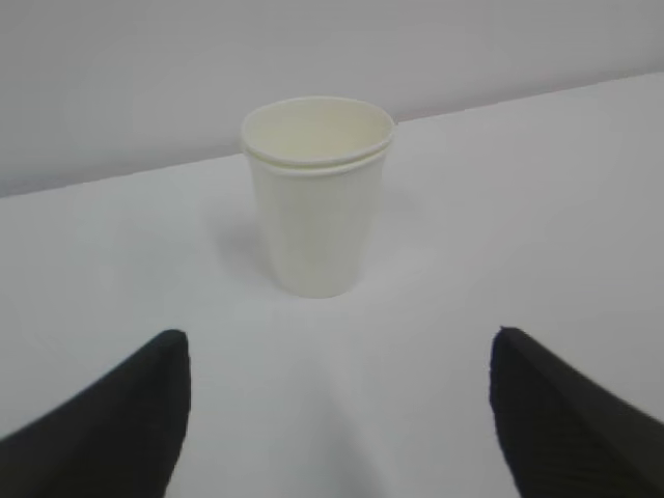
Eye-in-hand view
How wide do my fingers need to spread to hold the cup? Around 6.1 centimeters, I'd say.
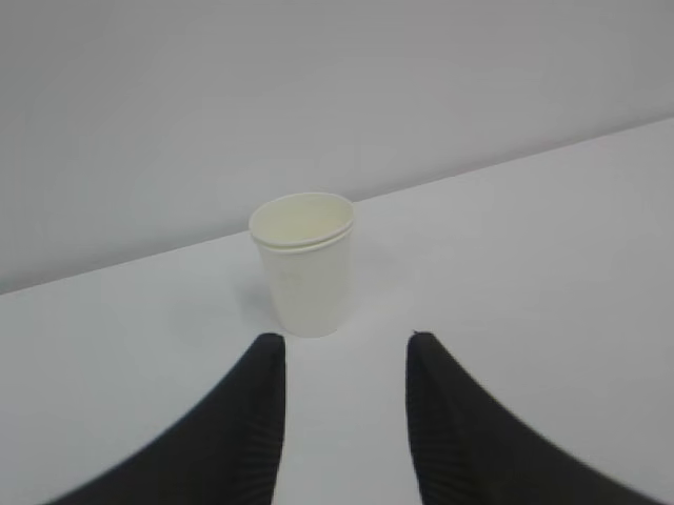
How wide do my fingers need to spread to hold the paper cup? Around 6.0 centimeters, I'd say.
